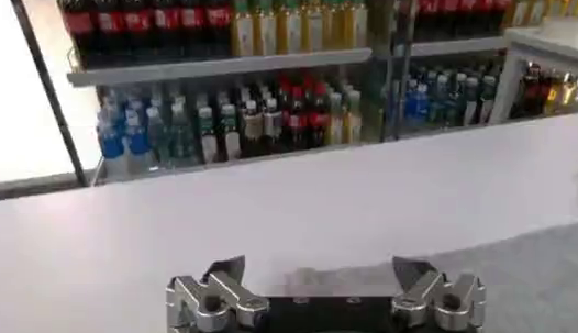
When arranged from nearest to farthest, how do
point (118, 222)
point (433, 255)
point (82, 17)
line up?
point (433, 255), point (118, 222), point (82, 17)

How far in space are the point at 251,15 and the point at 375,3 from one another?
0.38m

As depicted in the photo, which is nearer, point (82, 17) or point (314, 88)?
point (82, 17)

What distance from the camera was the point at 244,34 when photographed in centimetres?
106.2

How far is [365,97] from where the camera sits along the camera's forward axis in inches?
50.15

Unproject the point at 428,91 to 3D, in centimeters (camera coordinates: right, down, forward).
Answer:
(51.4, -27.6, 132.9)

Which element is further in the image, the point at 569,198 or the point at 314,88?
the point at 314,88

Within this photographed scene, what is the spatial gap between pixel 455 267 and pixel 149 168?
1069mm

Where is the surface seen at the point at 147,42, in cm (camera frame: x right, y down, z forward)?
(-39.1, -34.4, 102.2)

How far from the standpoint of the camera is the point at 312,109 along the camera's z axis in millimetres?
1214

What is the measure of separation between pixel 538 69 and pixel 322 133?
0.91 meters

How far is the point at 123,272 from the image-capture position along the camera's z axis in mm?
267

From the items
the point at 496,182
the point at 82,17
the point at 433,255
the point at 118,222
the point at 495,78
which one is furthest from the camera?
the point at 495,78

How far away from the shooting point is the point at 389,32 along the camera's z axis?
1078 mm

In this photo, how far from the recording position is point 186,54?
105.9cm

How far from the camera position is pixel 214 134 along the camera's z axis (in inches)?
46.54

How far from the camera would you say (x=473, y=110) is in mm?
1374

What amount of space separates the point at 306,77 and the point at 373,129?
11.65 inches

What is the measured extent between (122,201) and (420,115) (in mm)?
1194

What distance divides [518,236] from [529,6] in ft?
4.35

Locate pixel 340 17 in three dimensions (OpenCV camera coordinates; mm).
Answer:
(157, -457, 1114)

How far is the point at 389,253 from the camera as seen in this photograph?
0.28 m

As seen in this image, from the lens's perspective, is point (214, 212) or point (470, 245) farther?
point (214, 212)
